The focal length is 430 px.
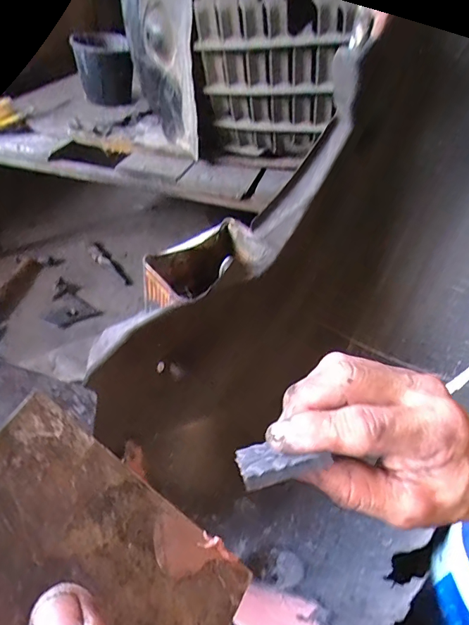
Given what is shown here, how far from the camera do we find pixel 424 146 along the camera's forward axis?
544mm

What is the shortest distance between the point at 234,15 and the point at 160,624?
1.957ft

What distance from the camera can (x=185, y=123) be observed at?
641 mm

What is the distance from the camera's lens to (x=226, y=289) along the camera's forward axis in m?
0.548

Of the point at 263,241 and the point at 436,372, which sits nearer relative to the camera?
the point at 263,241

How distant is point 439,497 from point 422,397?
0.047m

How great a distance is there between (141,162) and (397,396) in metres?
0.606

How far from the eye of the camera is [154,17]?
1.965ft

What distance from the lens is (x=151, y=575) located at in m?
0.164

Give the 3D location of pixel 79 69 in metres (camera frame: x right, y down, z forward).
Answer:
(-0.296, -0.464, 0.820)

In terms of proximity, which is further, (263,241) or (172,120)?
(172,120)

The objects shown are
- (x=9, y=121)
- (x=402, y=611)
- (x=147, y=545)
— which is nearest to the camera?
(x=147, y=545)

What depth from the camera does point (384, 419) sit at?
19.5cm

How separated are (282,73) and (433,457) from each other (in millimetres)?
522

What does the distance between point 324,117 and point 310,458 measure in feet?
1.688

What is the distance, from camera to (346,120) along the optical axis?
50.4cm

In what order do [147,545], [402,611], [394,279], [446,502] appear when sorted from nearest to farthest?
[147,545], [446,502], [402,611], [394,279]

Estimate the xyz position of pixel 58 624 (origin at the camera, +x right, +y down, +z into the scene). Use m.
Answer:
(-0.052, 0.093, 0.128)

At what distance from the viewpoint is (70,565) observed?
14.9cm

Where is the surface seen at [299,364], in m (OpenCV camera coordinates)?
(0.086, 0.070, 0.569)

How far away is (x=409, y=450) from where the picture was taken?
196mm

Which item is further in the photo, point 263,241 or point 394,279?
point 394,279

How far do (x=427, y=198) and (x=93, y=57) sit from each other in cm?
64.3
